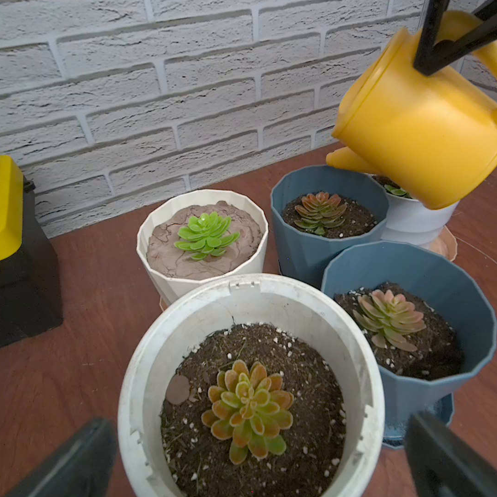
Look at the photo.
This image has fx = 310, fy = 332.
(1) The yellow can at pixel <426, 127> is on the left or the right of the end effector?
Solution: right
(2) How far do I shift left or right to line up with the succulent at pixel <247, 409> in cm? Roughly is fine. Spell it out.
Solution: left one centimetre
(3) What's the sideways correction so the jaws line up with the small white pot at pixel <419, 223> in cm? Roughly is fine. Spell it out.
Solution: right nineteen centimetres
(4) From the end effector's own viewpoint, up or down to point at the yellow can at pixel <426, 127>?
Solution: up
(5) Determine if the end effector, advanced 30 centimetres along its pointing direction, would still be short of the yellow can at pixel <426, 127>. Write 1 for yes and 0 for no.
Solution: 0
